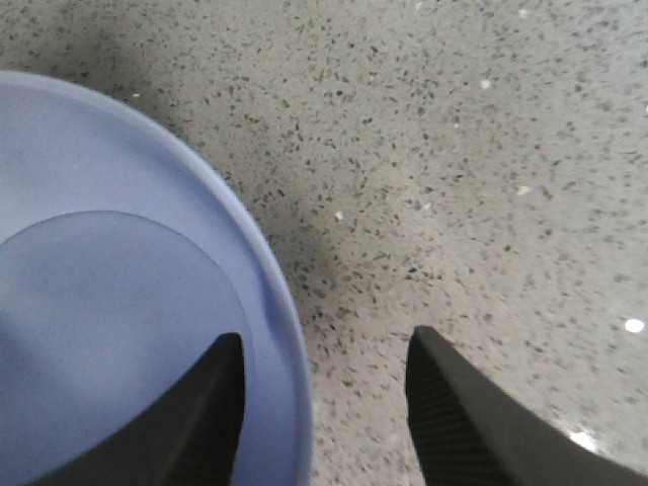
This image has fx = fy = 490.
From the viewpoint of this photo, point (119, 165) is 6.0 inches away.
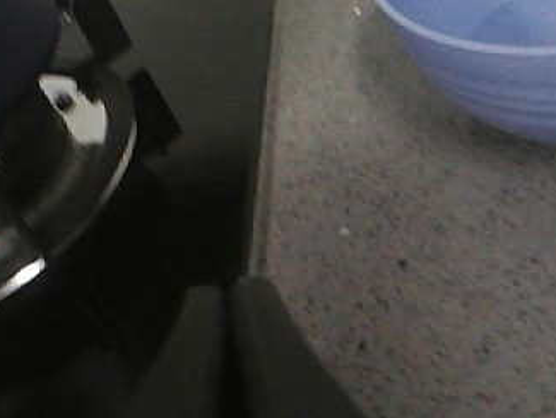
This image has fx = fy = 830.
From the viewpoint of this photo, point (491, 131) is 12.7 inches away.
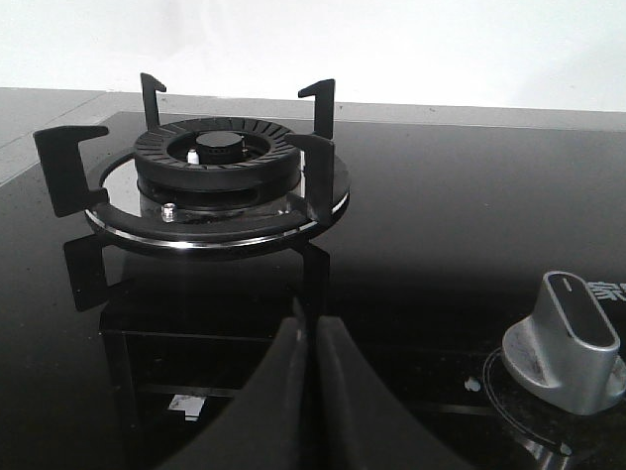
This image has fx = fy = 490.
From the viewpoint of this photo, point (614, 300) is 9.3 inches away.
